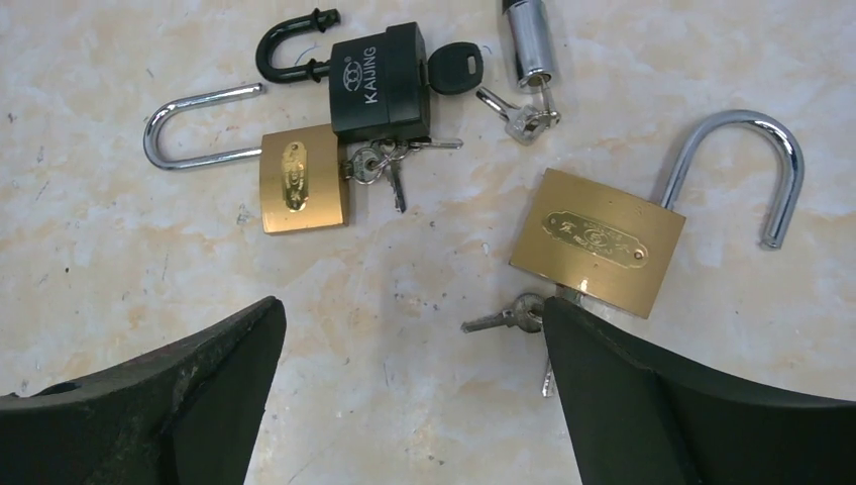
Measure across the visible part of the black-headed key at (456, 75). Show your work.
Real span ≈ 2.7 cm
Opposite edges: (453, 42), (458, 94)
Span in pixels = √((458 - 453)² + (94 - 42)²) = 52 px
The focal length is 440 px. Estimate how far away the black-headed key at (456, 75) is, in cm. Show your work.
Depth = focal length · real span / span in pixels = 440 · 2.7 / 52 = 22.8 cm
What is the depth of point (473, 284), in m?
0.222
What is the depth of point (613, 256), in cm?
19.7
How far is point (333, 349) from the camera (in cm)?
23.0
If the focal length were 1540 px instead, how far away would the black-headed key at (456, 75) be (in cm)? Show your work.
Depth = focal length · real span / span in pixels = 1540 · 2.7 / 52 = 80.0 cm
